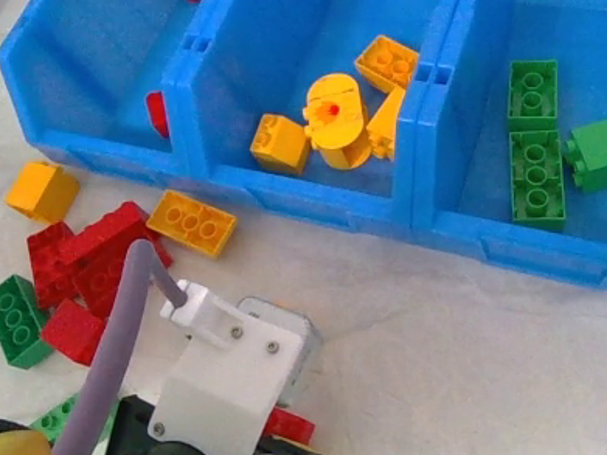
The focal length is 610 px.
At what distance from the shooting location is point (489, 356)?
0.365 m

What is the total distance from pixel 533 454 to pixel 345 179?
219 mm

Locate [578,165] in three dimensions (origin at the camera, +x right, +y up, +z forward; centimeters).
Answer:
(17.0, 3.9, 36.7)

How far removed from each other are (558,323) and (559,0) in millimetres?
247

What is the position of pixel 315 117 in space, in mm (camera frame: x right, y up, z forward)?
(9, 78, 432)

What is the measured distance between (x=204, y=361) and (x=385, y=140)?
0.206m

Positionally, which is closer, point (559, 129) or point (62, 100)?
point (559, 129)

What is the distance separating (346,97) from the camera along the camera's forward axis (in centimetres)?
43.1

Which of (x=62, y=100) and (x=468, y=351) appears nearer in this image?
(x=468, y=351)

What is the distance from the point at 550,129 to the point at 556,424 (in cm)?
19.0

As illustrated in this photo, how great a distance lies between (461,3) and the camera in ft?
1.114

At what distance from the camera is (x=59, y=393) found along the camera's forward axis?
17.34 inches

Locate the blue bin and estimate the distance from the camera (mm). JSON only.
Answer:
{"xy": [306, 197], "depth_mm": 384}

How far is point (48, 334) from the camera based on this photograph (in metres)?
0.426

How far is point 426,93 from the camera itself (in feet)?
1.056

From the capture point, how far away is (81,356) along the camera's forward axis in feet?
1.364

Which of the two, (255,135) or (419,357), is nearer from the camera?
(419,357)

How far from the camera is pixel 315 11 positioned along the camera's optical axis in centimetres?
49.5
